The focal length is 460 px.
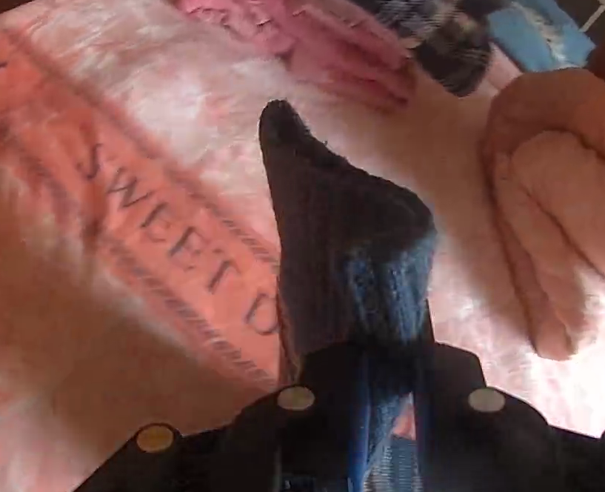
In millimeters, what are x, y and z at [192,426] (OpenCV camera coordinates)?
(-95, 148, 350)

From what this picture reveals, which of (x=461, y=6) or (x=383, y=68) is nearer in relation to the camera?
(x=461, y=6)

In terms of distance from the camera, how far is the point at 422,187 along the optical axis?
0.68 metres

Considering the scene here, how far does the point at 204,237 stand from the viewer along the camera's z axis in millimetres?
446

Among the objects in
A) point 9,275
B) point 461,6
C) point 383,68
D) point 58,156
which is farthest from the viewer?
point 383,68

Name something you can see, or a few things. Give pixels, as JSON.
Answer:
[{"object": "striped knit sleeve cuff", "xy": [347, 251]}]

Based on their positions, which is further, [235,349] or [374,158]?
[374,158]

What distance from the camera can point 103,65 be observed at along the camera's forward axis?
0.49 metres

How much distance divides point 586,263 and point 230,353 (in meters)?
0.50

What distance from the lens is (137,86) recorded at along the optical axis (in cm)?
49.8

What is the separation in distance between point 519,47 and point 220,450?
1.34 m

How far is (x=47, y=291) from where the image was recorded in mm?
337

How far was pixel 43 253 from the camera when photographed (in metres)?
0.35

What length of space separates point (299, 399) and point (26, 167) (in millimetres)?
403

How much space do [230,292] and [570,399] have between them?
1.800 feet

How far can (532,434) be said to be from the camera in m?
0.07

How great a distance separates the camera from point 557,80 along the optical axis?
672mm

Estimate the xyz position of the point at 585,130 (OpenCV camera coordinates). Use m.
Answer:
(0.425, -0.173, 0.582)
